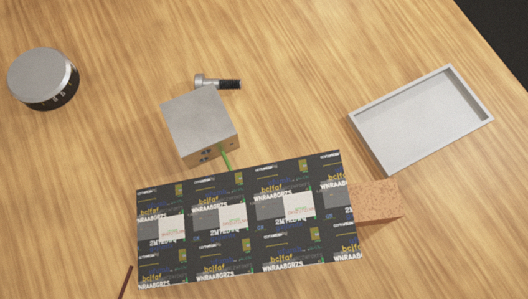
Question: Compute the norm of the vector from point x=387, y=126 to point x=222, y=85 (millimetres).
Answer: 228 mm

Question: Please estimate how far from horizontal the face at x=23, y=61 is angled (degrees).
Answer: 0 deg

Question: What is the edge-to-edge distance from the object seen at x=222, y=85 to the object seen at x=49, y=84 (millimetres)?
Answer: 165 mm

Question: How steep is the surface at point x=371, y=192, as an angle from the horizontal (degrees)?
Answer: 0 deg

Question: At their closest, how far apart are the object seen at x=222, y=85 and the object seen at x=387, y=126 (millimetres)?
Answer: 147 mm

